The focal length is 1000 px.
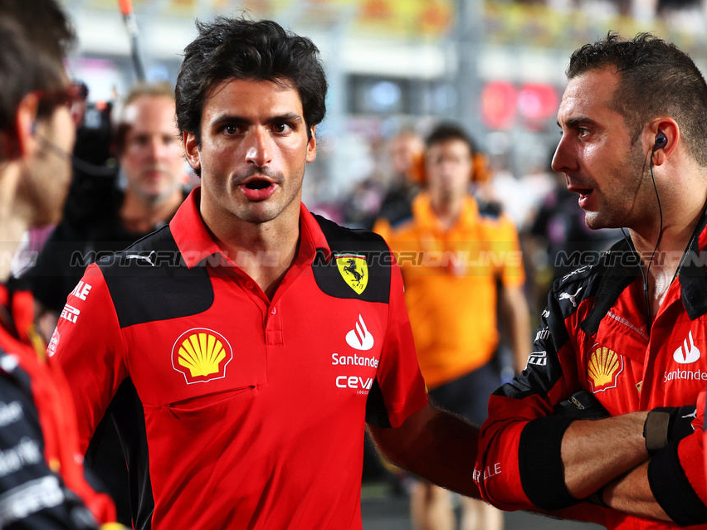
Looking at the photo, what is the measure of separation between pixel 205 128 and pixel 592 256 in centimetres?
415

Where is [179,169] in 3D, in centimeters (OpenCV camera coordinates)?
(-67, -37, 385)

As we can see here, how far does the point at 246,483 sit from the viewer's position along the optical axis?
2050 mm

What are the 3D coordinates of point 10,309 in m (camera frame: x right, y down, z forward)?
(-0.47, 0.06, 1.35)

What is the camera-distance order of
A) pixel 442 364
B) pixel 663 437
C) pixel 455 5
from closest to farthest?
1. pixel 663 437
2. pixel 442 364
3. pixel 455 5

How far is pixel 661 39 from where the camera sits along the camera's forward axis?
231 cm

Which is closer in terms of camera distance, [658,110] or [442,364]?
[658,110]

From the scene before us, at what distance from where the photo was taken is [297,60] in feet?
7.48

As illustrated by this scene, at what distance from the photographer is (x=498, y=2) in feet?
77.6

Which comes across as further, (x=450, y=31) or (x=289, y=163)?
(x=450, y=31)

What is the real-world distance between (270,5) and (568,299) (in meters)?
8.68

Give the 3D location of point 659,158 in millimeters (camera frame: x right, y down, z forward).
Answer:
(645, -226, 2154)

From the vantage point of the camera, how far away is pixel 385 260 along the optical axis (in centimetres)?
239

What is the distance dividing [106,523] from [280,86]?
46.9 inches

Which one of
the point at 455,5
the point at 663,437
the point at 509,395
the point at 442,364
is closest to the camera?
the point at 663,437

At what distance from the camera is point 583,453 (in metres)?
2.02

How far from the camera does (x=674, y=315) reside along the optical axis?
2100 mm

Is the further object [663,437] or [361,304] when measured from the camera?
[361,304]

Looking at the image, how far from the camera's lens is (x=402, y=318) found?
2.38 m

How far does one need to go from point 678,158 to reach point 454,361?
11.4ft

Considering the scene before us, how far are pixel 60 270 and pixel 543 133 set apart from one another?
471 inches

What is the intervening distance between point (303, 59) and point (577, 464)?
1069 mm

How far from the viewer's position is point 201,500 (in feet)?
6.71
